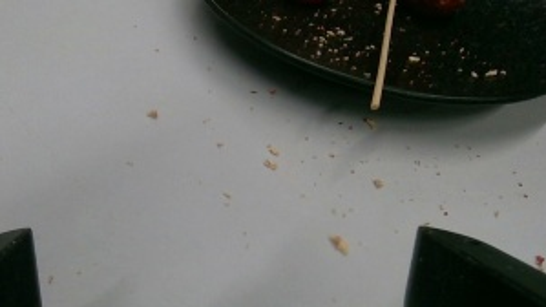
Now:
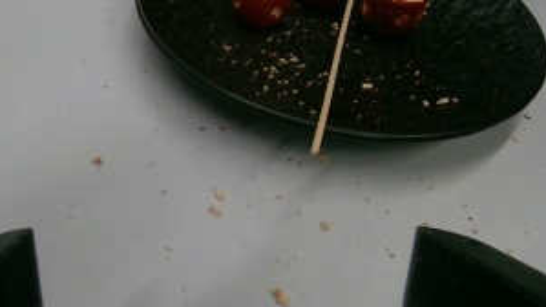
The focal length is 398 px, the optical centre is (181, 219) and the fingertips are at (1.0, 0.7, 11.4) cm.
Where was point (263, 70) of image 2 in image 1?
[313, 39]
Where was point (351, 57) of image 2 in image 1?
[396, 34]
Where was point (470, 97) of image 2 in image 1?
[517, 71]
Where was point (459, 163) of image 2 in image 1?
[505, 135]
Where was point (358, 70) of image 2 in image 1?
[404, 46]
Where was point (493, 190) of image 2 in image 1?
[541, 161]
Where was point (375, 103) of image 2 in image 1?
[423, 73]
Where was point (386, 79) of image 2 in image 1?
[431, 54]
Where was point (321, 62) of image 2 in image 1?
[367, 37]
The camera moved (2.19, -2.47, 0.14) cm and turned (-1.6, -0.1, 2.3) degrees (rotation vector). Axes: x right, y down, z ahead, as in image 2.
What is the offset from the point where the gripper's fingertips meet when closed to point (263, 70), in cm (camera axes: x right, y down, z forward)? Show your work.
Same point in image 1: (313, 39)
Lens distortion: small
With the camera's turn undone = (313, 39) rotated by (1.6, 0.1, -2.3) degrees = (308, 20)
Shift in y = 20 − 70 = -50 px
Pixels from centre = 20 − 219 = -199 px
Depth = (focal length × move down − pixels from centre × move ahead) / shift = (398 × (-2.47) − (-199) × 0.14) / (-50) = (-983.06 − (-27.86)) / (-50) = -955.2 / (-50) = 19.1 cm
Right of the camera = (x − centre x) × depth / focal length = (263 − 181) × 19.1 / 398 = 3.9 cm
Down from the camera = (y − centre y) × depth / focal length = (70 − 219) × 19.1 / 398 = -7.2 cm
From the fingertips = (right, down, depth) − fingertips = (3.9, -7.2, 19.1) − (1.0, 0.7, 11.4) = (2.9, -7.9, 7.7) cm
Between the fingers? no
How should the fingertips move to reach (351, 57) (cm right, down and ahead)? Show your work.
Same point in image 1: (396, 34)
Lens distortion: small
With the camera's turn undone = (396, 34) rotated by (1.6, 0.1, -2.3) degrees = (392, 11)
Shift in y = 11 − 57 = -46 px
Pixels from centre = 11 − 219 = -208 px
Depth = (focal length × move down − pixels from centre × move ahead) / shift = (398 × (-2.47) − (-208) × 0.14) / (-46) = (-983.06 − (-29.12)) / (-46) = -953.94 / (-46) = 20.7 cm
Right of the camera = (x − centre x) × depth / focal length = (351 − 181) × 20.7 / 398 = 8.8 cm
Down from the camera = (y − centre y) × depth / focal length = (57 − 219) × 20.7 / 398 = -8.4 cm
From the fingertips = (right, down, depth) − fingertips = (8.8, -8.4, 20.7) − (1.0, 0.7, 11.4) = (7.8, -9.1, 9.3) cm
Between the fingers? no
